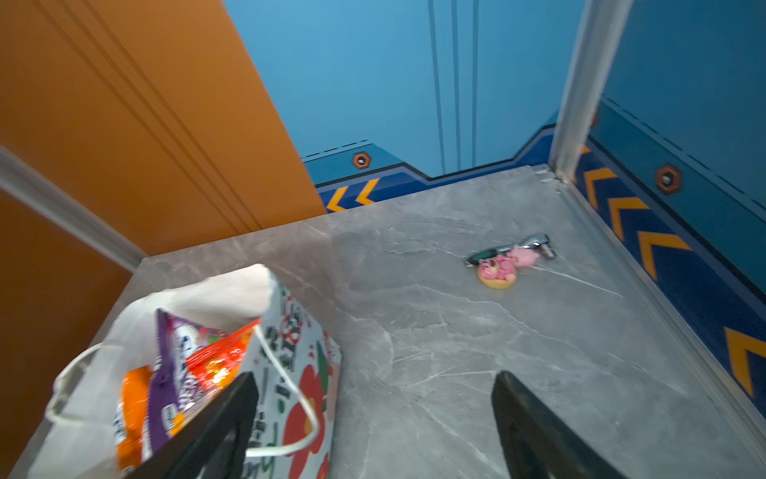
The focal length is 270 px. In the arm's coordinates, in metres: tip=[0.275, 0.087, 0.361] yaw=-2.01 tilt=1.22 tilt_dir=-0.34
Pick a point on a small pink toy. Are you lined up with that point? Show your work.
Small pink toy: at (499, 270)
Spot straight below the gripper: (444, 464)
Gap right in the picture ≈ 0.137 m
Gap up in the picture ≈ 0.236 m
Picture right, in the arm's axes = (cos(yaw), sin(yaw)) = (cos(-2.01), sin(-2.01)) = (-0.425, -0.905)
Picture up, in the arm's axes = (-sin(yaw), cos(yaw)) = (0.905, -0.425)
Move = gap right · picture right + gap up · picture up = 0.137 · (-0.425, -0.905) + 0.236 · (0.905, -0.425) = (0.155, -0.224) m
Target = tip + move = (0.275, 0.087) + (0.155, -0.224) = (0.430, -0.137) m
Distance to move = √(0.155² + (-0.224)²) = 0.272 m
Lined up (within 0.02 m)? 0.272 ≥ 0.02, so no
